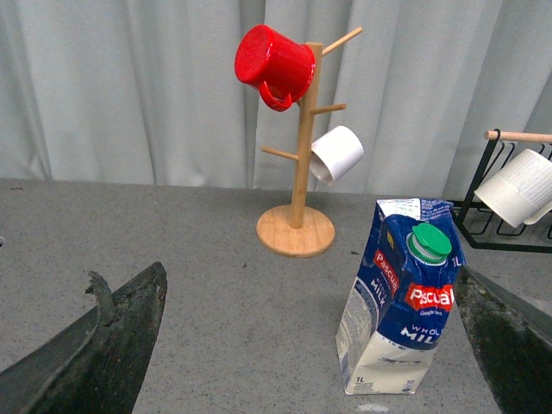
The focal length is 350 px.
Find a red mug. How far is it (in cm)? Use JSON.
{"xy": [273, 63], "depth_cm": 37.1}
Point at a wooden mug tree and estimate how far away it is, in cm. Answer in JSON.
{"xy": [297, 172], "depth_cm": 51.4}
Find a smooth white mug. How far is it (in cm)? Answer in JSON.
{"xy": [338, 153], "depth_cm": 49.6}
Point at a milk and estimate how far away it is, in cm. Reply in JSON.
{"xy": [402, 310], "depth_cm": 26.6}
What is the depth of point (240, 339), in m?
0.404
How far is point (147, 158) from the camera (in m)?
0.659
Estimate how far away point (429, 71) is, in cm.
57.3
